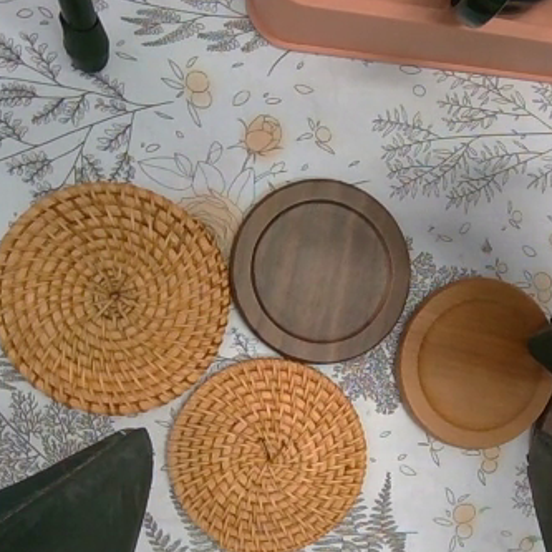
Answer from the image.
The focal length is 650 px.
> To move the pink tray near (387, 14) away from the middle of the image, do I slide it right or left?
right
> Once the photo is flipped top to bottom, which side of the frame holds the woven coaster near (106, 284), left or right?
left
